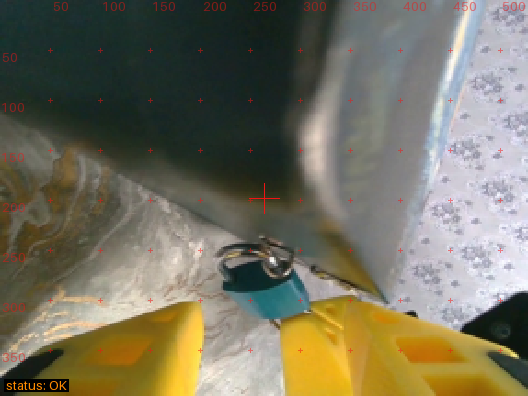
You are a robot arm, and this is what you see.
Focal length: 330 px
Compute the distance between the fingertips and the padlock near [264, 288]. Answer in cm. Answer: The gap from the gripper tips to the padlock near [264, 288] is around 1.8 centimeters.
